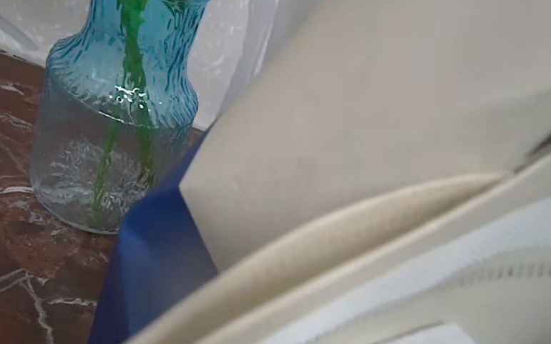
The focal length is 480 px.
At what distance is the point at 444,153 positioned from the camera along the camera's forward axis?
0.240ft

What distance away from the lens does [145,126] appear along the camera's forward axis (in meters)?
0.355

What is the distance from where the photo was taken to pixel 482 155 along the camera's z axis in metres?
0.072

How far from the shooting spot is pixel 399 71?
78mm

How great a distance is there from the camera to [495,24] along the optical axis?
72mm

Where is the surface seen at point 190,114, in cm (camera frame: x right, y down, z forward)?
(-7.2, -4.3, 39.2)

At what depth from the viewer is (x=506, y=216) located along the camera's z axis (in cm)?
7.6

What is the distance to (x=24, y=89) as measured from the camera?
1.592 ft

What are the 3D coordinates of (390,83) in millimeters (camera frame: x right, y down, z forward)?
(17, -12, 78)

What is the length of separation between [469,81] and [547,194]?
21mm

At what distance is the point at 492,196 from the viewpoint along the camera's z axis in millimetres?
73

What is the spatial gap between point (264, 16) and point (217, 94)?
0.103 metres

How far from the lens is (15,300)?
30.9 cm

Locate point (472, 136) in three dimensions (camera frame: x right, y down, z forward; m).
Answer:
(0.026, -0.004, 0.072)
